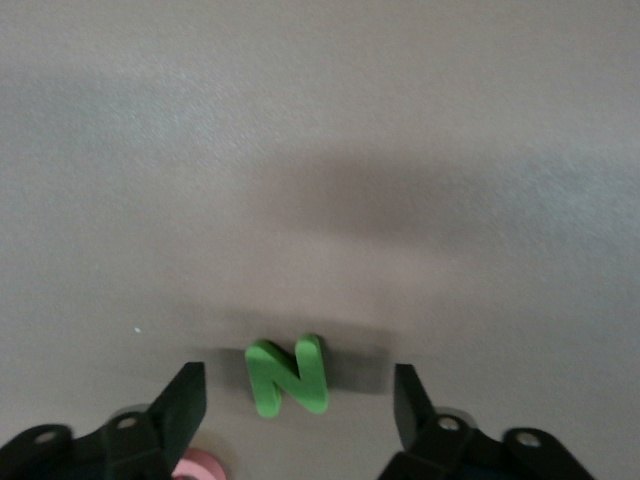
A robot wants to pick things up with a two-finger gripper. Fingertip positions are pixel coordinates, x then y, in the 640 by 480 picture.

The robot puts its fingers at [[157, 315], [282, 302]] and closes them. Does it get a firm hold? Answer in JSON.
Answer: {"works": false, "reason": "misses"}

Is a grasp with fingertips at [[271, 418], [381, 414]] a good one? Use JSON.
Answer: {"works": false, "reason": "slips"}

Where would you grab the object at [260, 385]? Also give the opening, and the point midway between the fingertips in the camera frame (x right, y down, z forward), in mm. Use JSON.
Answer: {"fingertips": [[228, 377], [352, 365]], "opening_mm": 53, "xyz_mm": [-14, 53, 160]}

